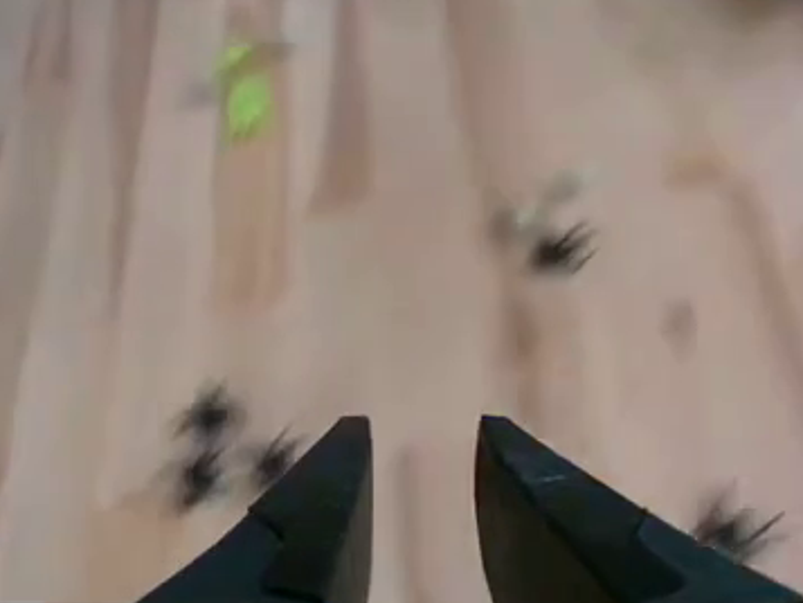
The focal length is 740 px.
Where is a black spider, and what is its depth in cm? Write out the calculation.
Location: (565, 248)
Edges: (529, 262), (590, 244)
Apparent span = √((590 − 529)² + (262 − 244)²) = 64 px
Physical span ≈ 2.9 cm
Distance from the camera = focal length × physical span / apparent span = 740 × 2.9 / 64 = 33.5 cm
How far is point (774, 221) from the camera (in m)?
0.322
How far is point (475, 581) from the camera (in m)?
0.276
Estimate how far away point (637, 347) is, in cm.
30.7
